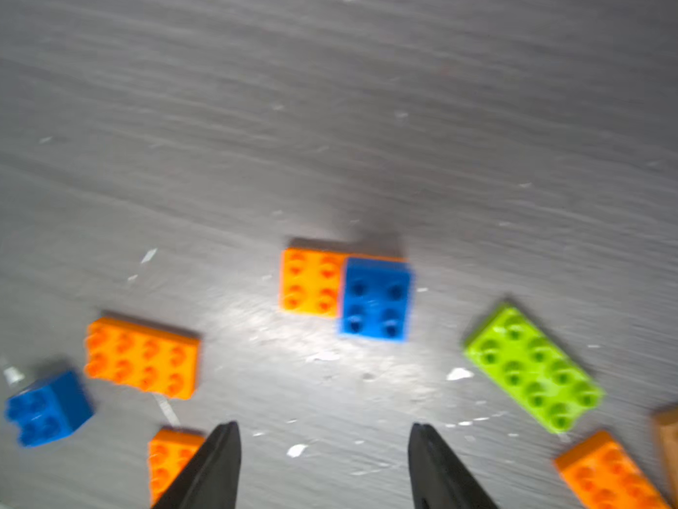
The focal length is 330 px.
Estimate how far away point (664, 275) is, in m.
0.16
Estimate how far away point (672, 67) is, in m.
0.14
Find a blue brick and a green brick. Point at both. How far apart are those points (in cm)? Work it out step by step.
Blue brick: at (378, 281), depth ≈ 14.3 cm
Green brick: at (508, 348), depth ≈ 16.2 cm
Difference in the image plane ≈ 7.5 cm
Depth difference = 16.2 - 14.3 = 1.9 cm
Total distance = √(difference in the image plane² + depth difference²) = √(7.5² + 1.9²) = 7.7 cm
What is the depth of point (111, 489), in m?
0.22
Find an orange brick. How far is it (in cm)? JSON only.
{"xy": [603, 476], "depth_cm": 17.0}
